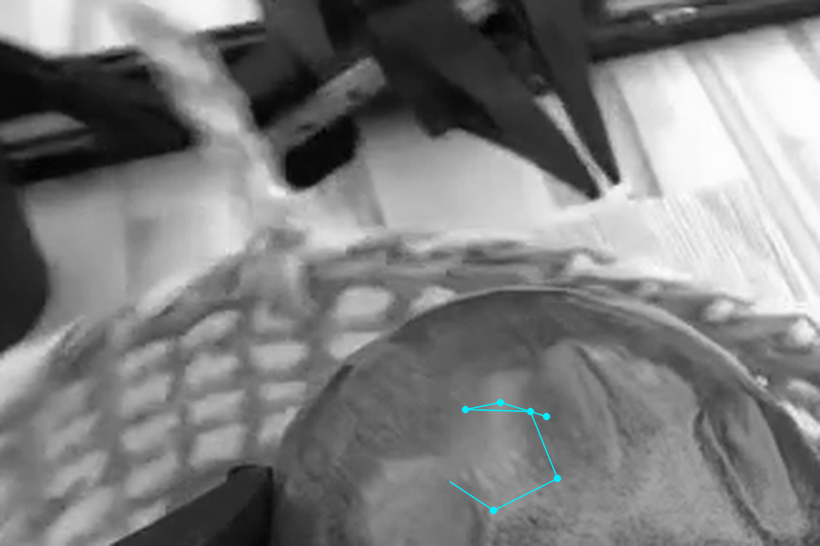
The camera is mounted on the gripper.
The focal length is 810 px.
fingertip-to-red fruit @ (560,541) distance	2.9 cm.
